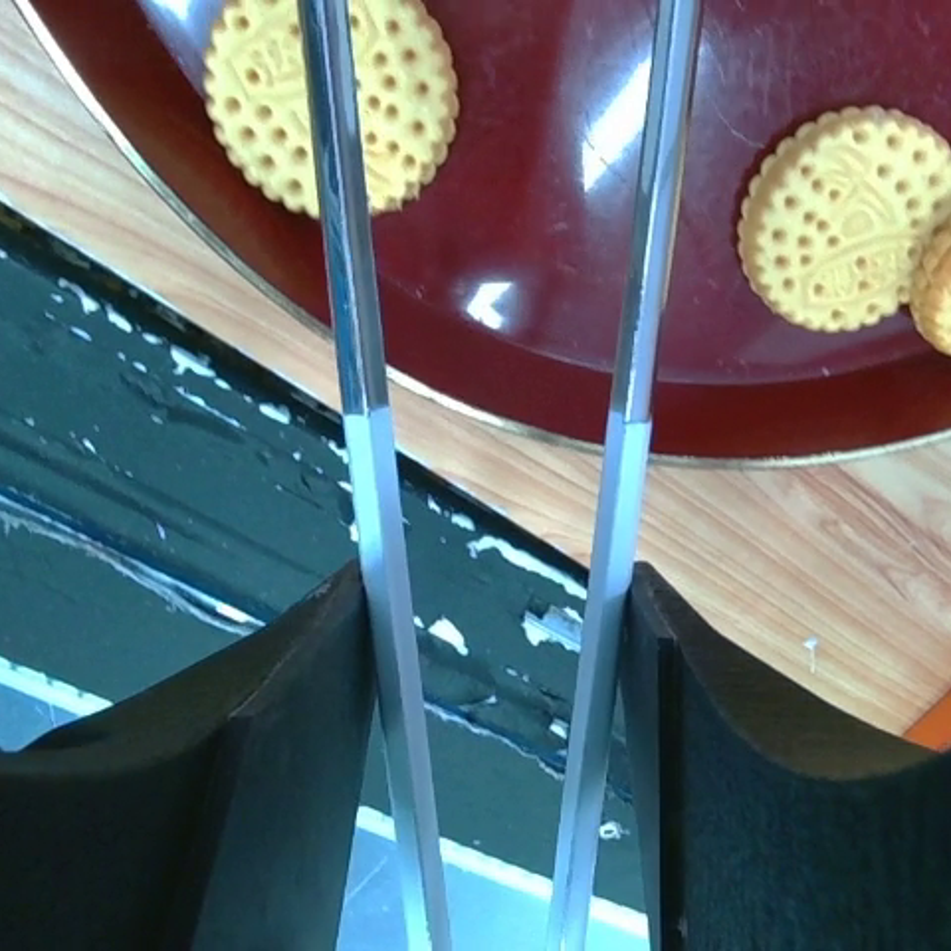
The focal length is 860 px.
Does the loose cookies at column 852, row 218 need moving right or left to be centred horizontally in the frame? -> left
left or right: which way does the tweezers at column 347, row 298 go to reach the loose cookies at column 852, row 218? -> right
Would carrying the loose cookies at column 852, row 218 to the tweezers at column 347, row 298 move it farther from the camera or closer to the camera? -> closer
